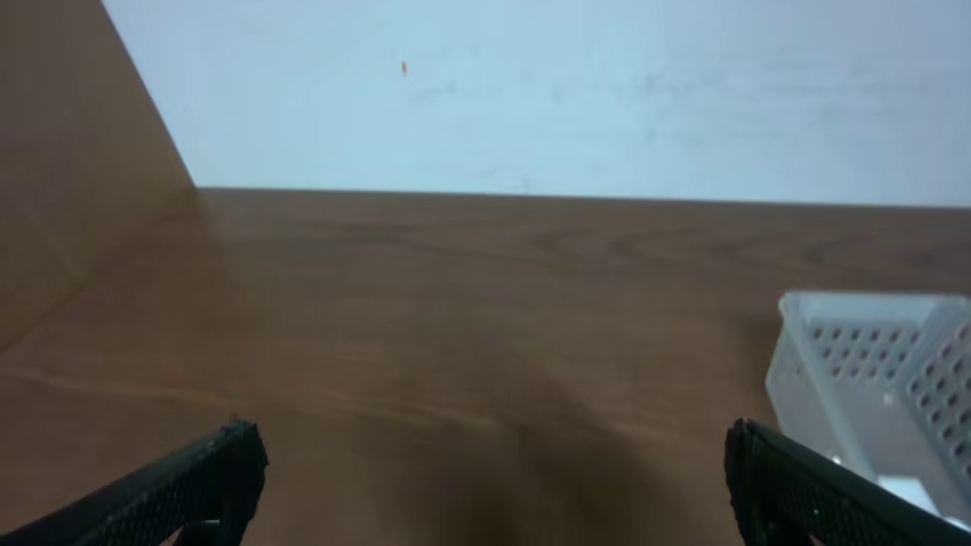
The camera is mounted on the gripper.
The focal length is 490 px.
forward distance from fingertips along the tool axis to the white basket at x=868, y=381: 24.1 centimeters
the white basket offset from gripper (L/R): right: 30.2 centimeters
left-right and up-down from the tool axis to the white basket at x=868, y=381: right: 30.2 centimeters / down: 17.5 centimeters
